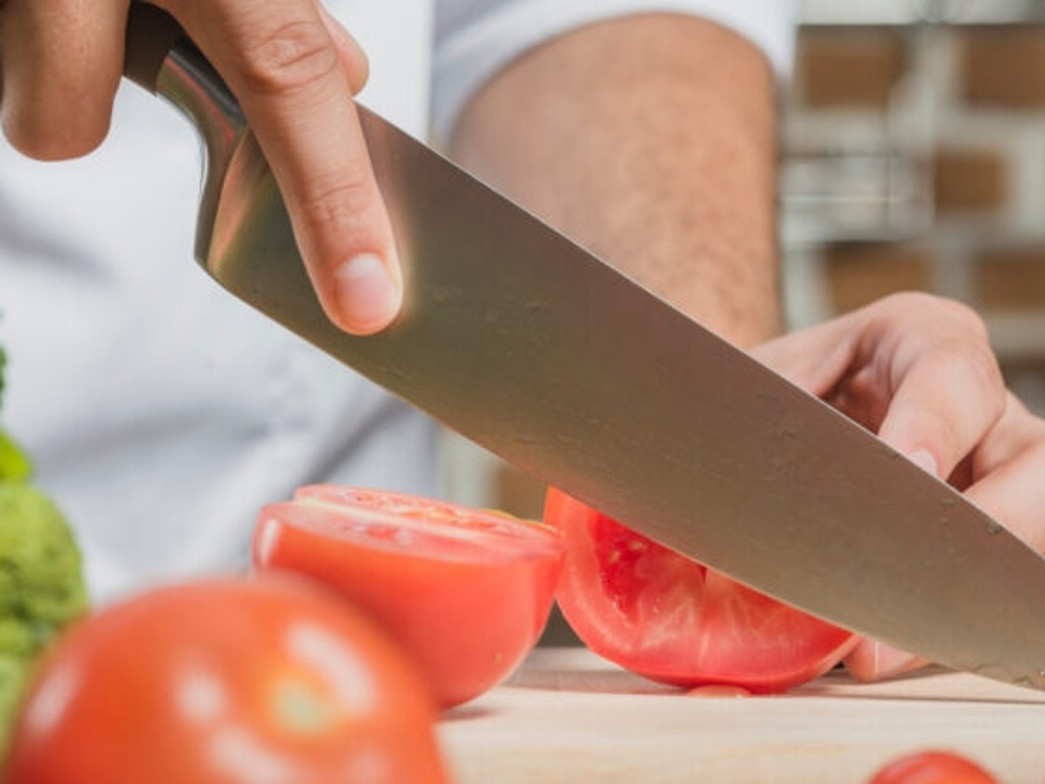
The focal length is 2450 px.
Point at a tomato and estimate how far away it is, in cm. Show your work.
Pixel: (422, 575)
Endpoints: (262, 512), (542, 624)
Size in pixels = √((542 − 262)² + (624 − 512)²) = 302 px
Actual size ≈ 6.2 cm
Distance from the camera = focal length × actual size ÷ size in pixels = 2450 × 6.2 ÷ 302 = 50.3 cm
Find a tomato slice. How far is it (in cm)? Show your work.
Pixel: (680, 613)
Endpoints: (545, 519), (822, 672)
Size in pixels = √((822 − 545)² + (672 − 519)²) = 316 px
Actual size ≈ 7.3 cm
Distance from the camera = focal length × actual size ÷ size in pixels = 2450 × 7.3 ÷ 316 = 56.6 cm
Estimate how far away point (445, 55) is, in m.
0.833
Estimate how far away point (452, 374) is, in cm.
53.9
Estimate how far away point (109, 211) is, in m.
0.711
